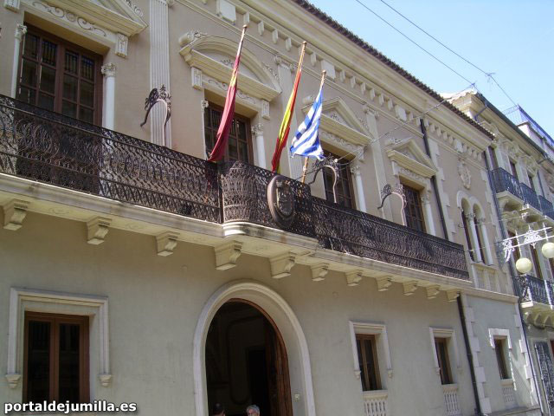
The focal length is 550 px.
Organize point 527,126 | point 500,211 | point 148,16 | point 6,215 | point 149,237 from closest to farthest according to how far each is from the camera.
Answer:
1. point 6,215
2. point 149,237
3. point 148,16
4. point 500,211
5. point 527,126

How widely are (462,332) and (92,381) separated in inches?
406

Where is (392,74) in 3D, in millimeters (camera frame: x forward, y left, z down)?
(14930, -3150, -3646)

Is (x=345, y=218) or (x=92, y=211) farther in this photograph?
(x=345, y=218)

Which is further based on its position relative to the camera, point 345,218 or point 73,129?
point 345,218

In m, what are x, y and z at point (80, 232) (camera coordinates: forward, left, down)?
(7.04, 2.53, 0.32)

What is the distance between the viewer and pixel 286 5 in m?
11.8

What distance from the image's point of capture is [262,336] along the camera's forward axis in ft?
40.3

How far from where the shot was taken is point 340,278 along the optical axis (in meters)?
10.8

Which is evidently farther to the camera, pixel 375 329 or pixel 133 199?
pixel 375 329

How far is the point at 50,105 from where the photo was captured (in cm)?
775

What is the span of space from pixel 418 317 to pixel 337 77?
5.99 meters

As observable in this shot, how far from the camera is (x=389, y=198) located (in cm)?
1338

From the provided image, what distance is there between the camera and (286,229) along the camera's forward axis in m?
8.51

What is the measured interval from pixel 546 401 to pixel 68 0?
54.5ft

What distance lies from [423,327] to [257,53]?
7.13 meters

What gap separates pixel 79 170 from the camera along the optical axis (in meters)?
6.70

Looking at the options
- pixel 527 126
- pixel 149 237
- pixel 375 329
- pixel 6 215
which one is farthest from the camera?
pixel 527 126

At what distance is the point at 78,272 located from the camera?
6887mm

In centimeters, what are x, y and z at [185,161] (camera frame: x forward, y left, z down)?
(792, 132, -67)

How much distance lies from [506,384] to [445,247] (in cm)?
497

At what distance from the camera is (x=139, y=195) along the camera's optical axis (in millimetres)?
7180

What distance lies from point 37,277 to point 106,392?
1602 millimetres
